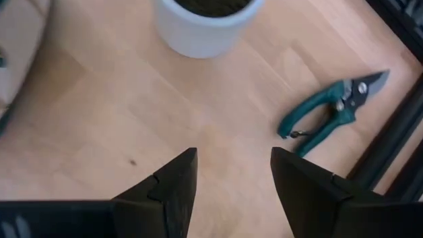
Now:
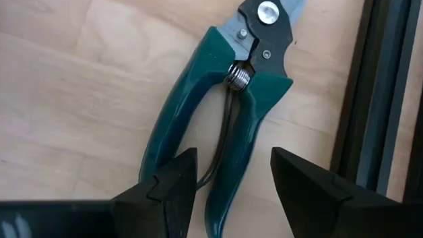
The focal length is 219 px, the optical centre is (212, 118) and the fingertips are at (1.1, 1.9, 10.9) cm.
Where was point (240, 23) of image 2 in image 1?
[350, 84]
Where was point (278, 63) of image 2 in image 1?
[353, 110]
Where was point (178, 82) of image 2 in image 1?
[307, 99]
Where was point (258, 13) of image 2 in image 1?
[356, 86]
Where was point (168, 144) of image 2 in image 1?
[291, 122]
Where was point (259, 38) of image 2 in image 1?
[352, 96]
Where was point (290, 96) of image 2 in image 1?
[348, 128]
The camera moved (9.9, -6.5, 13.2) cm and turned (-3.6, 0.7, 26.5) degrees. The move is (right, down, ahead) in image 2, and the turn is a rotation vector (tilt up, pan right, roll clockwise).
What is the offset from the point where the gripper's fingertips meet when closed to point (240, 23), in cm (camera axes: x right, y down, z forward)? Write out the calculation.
In image 1: (350, 84)
Lens distortion: small
Without the rotation = (350, 84) rotated by (3.6, -0.7, -26.5) degrees = (316, 12)
Parallax in x = 316 - 240 = 76 px
Pixels from centre = 316 - 212 = 104 px
Depth = (focal length * move right - pixels from centre * move ahead) / parallax = (219 * 9.9 - 104 * 13.2) / 76 = (2168.1 - 1372.8) / 76 = 795.3 / 76 = 10.5 cm
Right of the camera = (x - centre x) * depth / focal length = (240 - 212) * 10.5 / 219 = 1.3 cm
Down from the camera = (y - centre y) * depth / focal length = (23 - 118) * 10.5 / 219 = -4.6 cm
Offset = (right, down, depth) - fingertips = (1.3, -4.6, 10.5) - (1.1, 1.9, 10.9) = (0.2, -6.5, -0.4) cm
Is that point where the fingertips would close? no
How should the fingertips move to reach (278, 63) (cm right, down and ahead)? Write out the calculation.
In image 1: (353, 110)
Lens distortion: small
Without the rotation = (353, 110) rotated by (3.6, -0.7, -26.5) degrees = (330, 35)
Parallax in x = 330 - 278 = 52 px
Pixels from centre = 330 - 212 = 118 px
Depth = (focal length * move right - pixels from centre * move ahead) / parallax = (219 * 9.9 - 118 * 13.2) / 52 = (2168.1 - 1557.6) / 52 = 610.5 / 52 = 11.7 cm
Right of the camera = (x - centre x) * depth / focal length = (278 - 212) * 11.7 / 219 = 3.5 cm
Down from the camera = (y - centre y) * depth / focal length = (63 - 118) * 11.7 / 219 = -2.9 cm
Offset = (right, down, depth) - fingertips = (3.5, -2.9, 11.7) - (1.1, 1.9, 10.9) = (2.4, -4.8, 0.8) cm
Is that point where the fingertips would close? no
